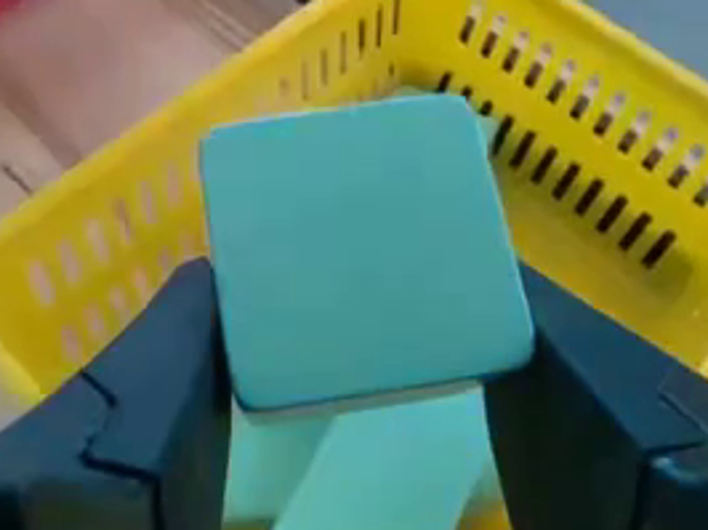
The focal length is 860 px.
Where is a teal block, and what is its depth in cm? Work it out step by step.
Location: (373, 310)
Endpoints: (215, 276), (507, 232)
Span in the image = √((507 - 215)² + (276 - 232)²) = 295 px
Real span ≈ 2.9 cm
Distance = focal length × real span / span in the image = 860 × 2.9 / 295 = 8.5 cm
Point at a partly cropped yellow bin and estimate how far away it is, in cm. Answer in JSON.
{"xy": [669, 201], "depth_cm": 20.6}
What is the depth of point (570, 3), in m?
0.202
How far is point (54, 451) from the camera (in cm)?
6.2
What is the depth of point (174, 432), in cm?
6.9
